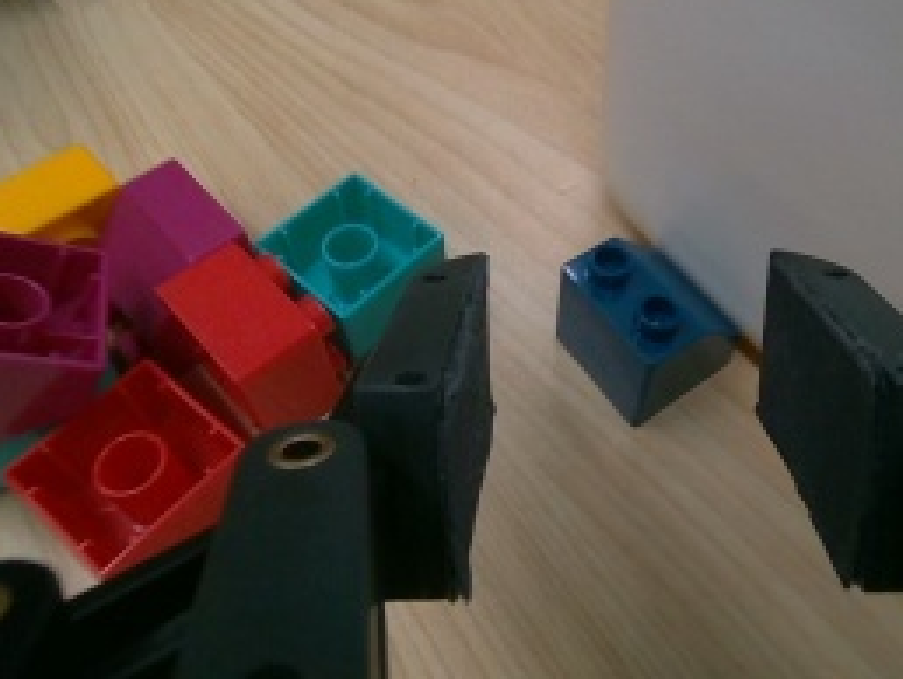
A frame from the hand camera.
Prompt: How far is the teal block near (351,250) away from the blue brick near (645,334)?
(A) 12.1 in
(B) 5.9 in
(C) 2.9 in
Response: (C) 2.9 in

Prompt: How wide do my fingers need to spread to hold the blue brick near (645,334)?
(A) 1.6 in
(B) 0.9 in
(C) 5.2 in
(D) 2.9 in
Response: (A) 1.6 in

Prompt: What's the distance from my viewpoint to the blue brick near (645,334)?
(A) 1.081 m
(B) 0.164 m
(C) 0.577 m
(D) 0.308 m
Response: (B) 0.164 m

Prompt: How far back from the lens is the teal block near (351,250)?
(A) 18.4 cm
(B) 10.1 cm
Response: (A) 18.4 cm

